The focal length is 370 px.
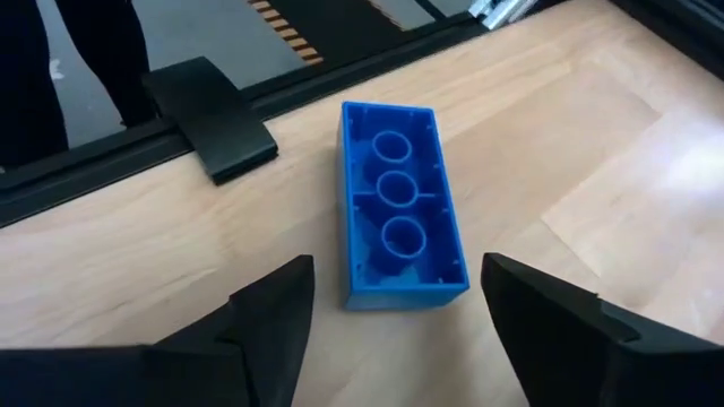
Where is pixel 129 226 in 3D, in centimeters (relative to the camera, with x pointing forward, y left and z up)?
(10.2, 6.7, -0.6)

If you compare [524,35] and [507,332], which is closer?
[507,332]

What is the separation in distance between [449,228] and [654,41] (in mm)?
213

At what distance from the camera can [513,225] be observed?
12.8 centimetres

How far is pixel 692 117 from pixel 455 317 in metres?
0.176

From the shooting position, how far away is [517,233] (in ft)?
0.416

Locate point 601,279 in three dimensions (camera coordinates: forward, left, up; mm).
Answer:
(124, -81, -26)

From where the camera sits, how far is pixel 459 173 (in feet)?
0.442

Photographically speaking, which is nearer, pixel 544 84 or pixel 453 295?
pixel 453 295

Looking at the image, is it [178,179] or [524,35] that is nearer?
[178,179]

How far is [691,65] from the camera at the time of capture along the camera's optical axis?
0.683 feet

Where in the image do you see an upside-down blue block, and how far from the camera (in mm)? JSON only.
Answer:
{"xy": [398, 222], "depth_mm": 96}

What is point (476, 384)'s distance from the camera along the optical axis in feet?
0.327

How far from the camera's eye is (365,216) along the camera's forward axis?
0.102 m

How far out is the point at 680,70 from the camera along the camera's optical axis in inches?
7.96

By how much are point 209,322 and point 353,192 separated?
0.049 meters

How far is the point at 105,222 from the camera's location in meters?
0.102

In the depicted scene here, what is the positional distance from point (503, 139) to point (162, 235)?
12.8 cm
